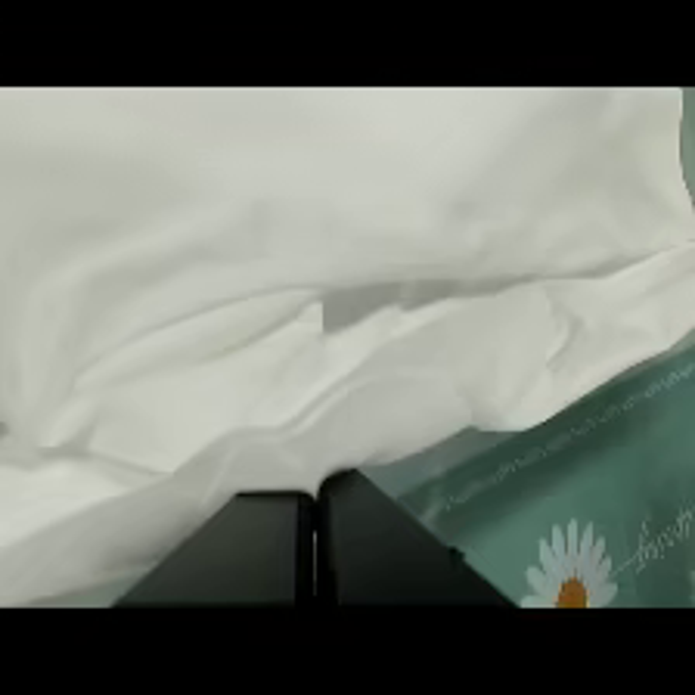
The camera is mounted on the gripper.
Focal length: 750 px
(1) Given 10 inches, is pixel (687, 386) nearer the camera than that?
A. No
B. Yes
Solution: A. No
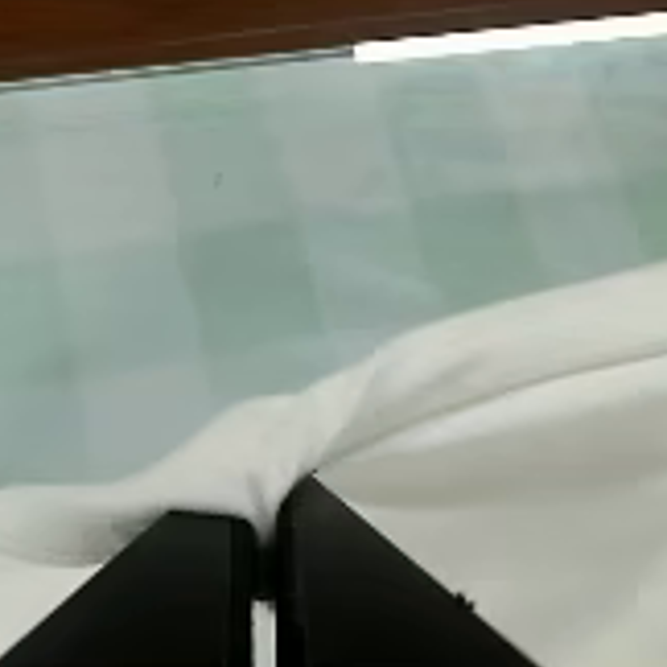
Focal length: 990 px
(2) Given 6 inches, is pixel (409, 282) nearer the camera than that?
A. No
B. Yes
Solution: A. No
